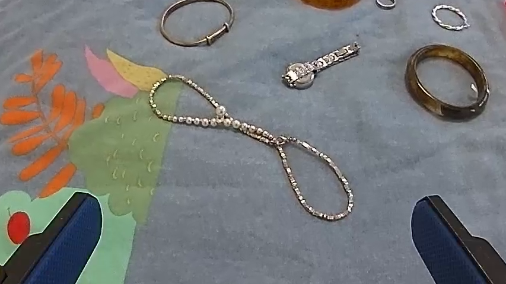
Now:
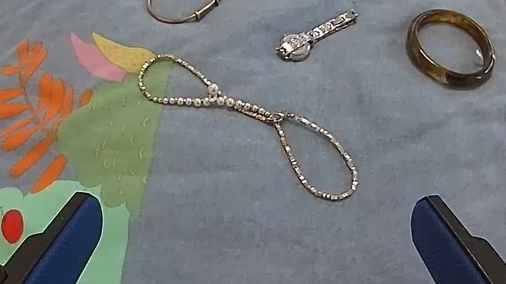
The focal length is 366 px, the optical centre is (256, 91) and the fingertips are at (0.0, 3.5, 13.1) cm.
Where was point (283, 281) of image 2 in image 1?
out of view
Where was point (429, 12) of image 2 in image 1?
[428, 47]
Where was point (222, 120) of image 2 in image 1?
[228, 140]
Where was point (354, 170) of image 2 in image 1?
[350, 193]
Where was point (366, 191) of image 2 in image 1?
[361, 212]
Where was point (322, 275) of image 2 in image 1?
out of view
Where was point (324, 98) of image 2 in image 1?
[326, 124]
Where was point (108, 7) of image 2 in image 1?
[123, 25]
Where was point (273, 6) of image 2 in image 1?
[281, 35]
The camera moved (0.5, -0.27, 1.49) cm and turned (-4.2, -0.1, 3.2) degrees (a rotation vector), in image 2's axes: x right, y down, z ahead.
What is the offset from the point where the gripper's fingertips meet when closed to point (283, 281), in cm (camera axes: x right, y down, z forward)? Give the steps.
Match in image 1: out of view, so can't triangulate
Depth: about 17.7 cm
Right of the camera: about 1.4 cm
Down from the camera: about 10.2 cm
From the fingertips = (right, down, depth) - fingertips = (1.4, 10.2, 17.7) - (0.0, 3.5, 13.1) = (1.4, 6.7, 4.6) cm
Between the fingers? no
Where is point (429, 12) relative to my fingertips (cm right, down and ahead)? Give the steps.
Match in image 1: (428, 47)
Lens distortion: too large to triangulate
Depth: about 28.0 cm
Right of the camera: about 14.6 cm
Down from the camera: about -6.7 cm
From the fingertips = (right, down, depth) - fingertips = (14.6, -6.7, 28.0) - (0.0, 3.5, 13.1) = (14.6, -10.2, 14.9) cm
Between the fingers? no
